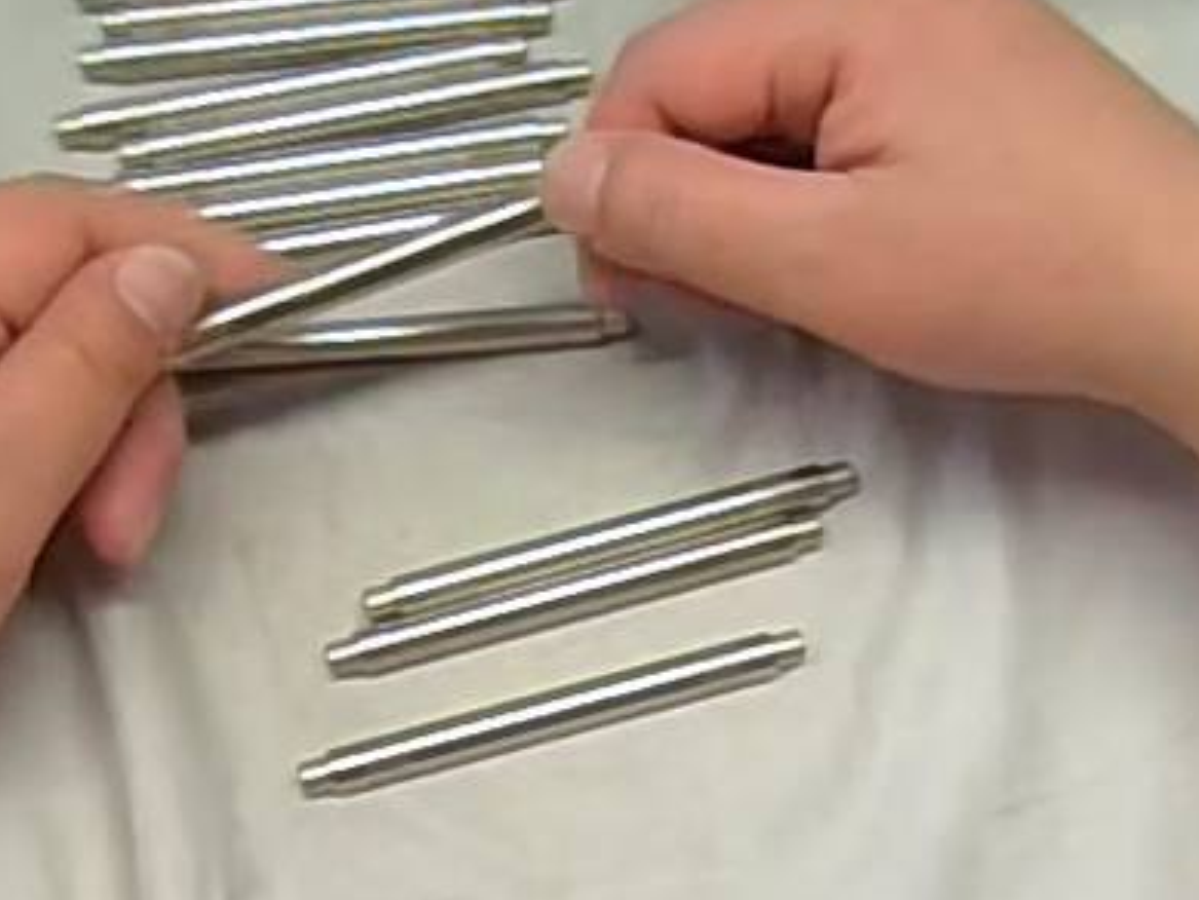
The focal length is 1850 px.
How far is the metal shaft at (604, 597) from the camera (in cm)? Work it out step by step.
Edge pixels: (327, 669), (825, 529)
Real size: about 9.6 cm
Apparent size = sqrt((825 - 327)^2 + (669 - 529)^2) = 517 px
Depth = focal length * real size / apparent size = 1850 * 9.6 / 517 = 34.4 cm
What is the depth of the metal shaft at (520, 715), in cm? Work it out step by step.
Edge pixels: (298, 784), (806, 648)
Real size: about 9.5 cm
Apparent size = sqrt((806 - 298)^2 + (784 - 648)^2) = 526 px
Depth = focal length * real size / apparent size = 1850 * 9.5 / 526 = 33.4 cm
